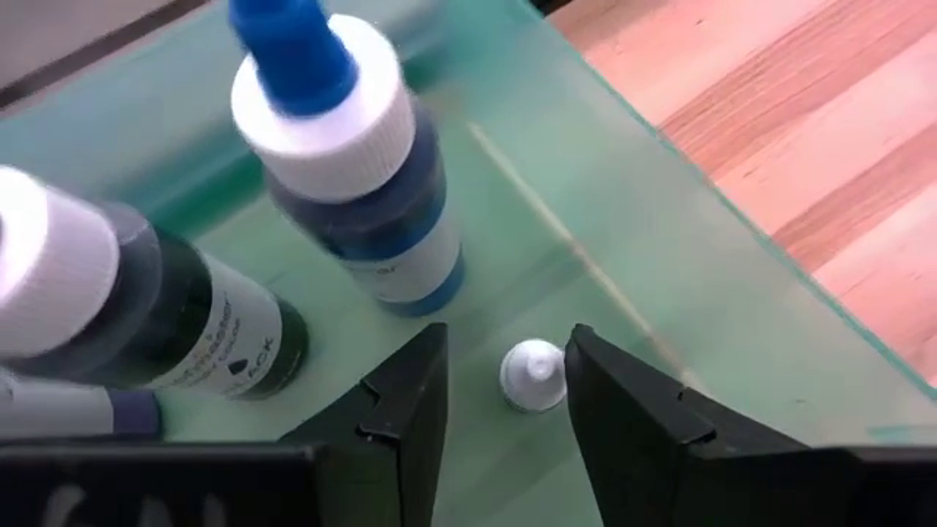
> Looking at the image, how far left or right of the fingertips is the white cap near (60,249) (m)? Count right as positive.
-0.073
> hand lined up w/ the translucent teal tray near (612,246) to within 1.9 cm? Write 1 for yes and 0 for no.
0
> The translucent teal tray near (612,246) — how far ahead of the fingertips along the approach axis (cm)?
6.0
